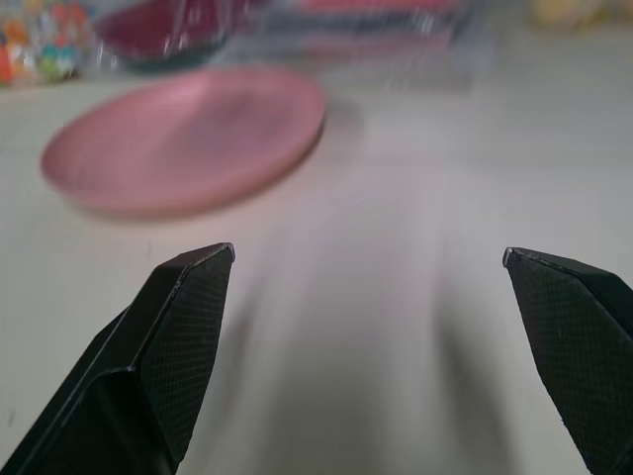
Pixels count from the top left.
Input: How far does the camera sit from point (235, 336)?
a: 160.9 centimeters
b: 16.5 centimeters
c: 35.2 centimeters
d: 75.3 centimeters
Output: b
Input: So how far away from us is point (365, 163) in this picture?
a: 25.3 centimeters
b: 98.8 centimeters
c: 195.5 centimeters
d: 50.0 centimeters
Output: a
Input: How far off is point (411, 344) from point (318, 249)?
a: 3.8 centimeters
b: 6.9 centimeters
Output: b
Input: Camera-to-point (411, 344) range?
a: 25.6 centimeters
b: 15.2 centimeters
c: 9.0 centimeters
d: 5.3 centimeters
Output: b
Input: How far back from the lens is point (318, 249)?
a: 19.9 centimeters
b: 12.7 centimeters
Output: a
